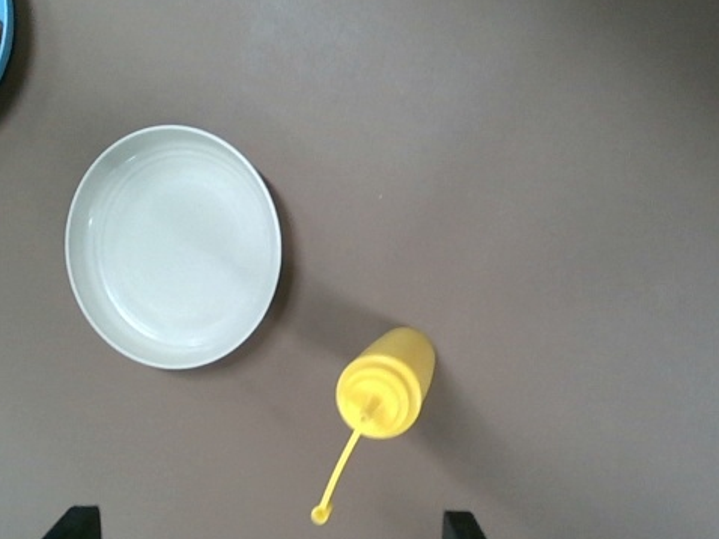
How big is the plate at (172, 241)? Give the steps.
Real size ≈ 20.0 cm
Edges: (172, 125), (172, 368)
Apparent size = 368 - 125 = 243 px
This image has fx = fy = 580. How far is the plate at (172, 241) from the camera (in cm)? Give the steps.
Depth = focal length * real size / apparent size = 580 * 20.0 / 243 = 47.7 cm
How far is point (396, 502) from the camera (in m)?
0.47
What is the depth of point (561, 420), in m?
0.43
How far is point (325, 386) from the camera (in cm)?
47.3
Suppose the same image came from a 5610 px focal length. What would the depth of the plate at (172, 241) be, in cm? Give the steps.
Depth = focal length * real size / apparent size = 5610 * 20.0 / 243 = 461.7 cm
